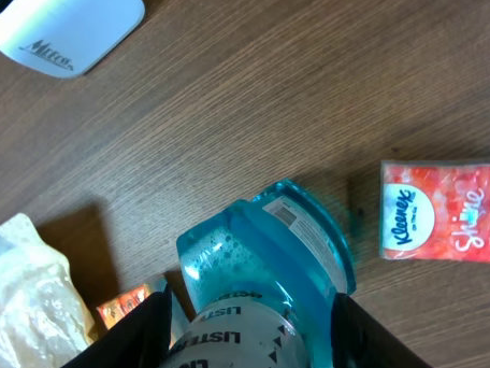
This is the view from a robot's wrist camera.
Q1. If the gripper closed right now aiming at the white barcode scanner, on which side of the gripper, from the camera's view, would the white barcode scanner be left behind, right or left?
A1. Left

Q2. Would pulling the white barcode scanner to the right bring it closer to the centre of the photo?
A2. Yes

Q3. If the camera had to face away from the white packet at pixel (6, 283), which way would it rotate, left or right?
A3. Right

